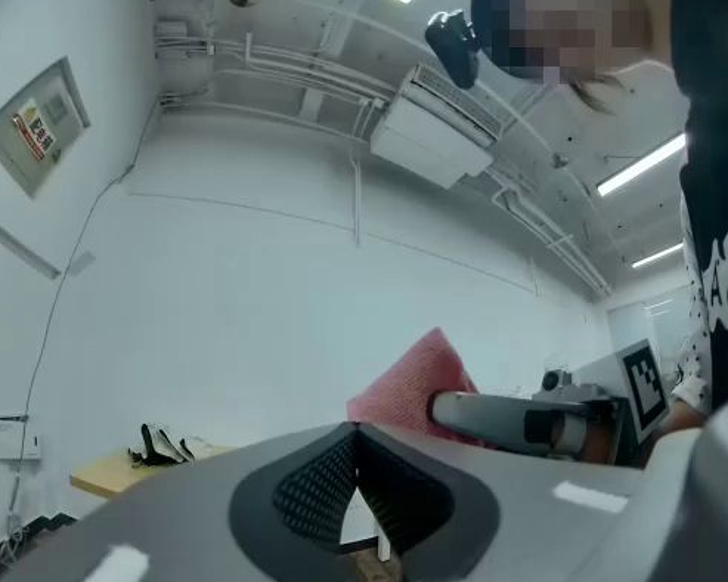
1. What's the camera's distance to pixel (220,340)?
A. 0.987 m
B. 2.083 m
A. 0.987 m
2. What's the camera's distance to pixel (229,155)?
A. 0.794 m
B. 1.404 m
B. 1.404 m
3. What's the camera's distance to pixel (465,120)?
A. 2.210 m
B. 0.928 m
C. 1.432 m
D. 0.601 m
C. 1.432 m
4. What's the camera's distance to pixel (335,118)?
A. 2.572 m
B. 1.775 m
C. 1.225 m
B. 1.775 m
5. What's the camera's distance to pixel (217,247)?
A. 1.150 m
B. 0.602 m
A. 1.150 m
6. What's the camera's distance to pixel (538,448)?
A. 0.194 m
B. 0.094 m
B. 0.094 m
